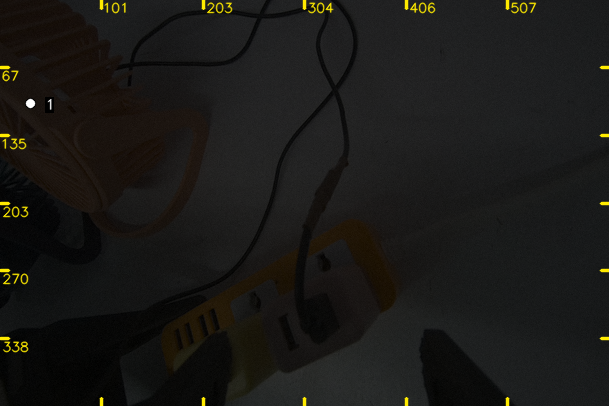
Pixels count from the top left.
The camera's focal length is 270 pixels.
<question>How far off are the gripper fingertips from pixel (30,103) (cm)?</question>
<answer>17.3 centimeters.</answer>
